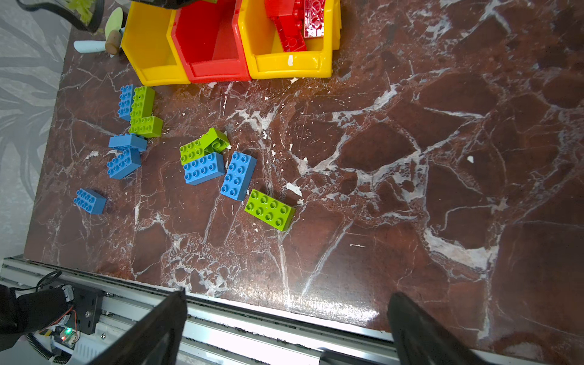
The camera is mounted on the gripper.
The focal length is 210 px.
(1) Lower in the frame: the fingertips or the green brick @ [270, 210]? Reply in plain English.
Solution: The fingertips are lower in the frame.
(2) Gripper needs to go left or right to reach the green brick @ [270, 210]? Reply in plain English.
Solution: Relative to the gripper, the green brick @ [270, 210] is on the left.
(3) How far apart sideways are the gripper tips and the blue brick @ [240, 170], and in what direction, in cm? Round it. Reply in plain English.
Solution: The left/right gap between the gripper fingers and the blue brick @ [240, 170] measures 6 cm to the left.
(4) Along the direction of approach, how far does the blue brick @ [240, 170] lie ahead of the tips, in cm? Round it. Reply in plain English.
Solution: The forward distance from the fingertips along the approach axis to the blue brick @ [240, 170] is 22 cm.
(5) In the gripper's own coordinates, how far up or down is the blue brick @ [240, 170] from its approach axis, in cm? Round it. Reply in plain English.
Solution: In the gripper frame, the vertical correction needed to align with the blue brick @ [240, 170] is 3 cm down.
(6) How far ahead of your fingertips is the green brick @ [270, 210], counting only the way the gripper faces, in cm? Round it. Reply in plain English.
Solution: Only counting the approach direction, the green brick @ [270, 210] is forward of the fingertip plane by 17 cm.
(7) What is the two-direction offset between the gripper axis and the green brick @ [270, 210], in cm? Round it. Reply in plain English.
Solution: In the end effector's frame, pointing the fingers straight at the green brick @ [270, 210] calls for a shift of 2 cm to the left and 7 cm down.
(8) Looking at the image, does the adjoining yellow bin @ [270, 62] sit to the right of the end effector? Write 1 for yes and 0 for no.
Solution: 0
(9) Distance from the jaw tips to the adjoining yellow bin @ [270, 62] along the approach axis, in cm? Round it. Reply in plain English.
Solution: In the gripper's forward direction, the gap from the tips to the adjoining yellow bin @ [270, 62] measures 26 cm.
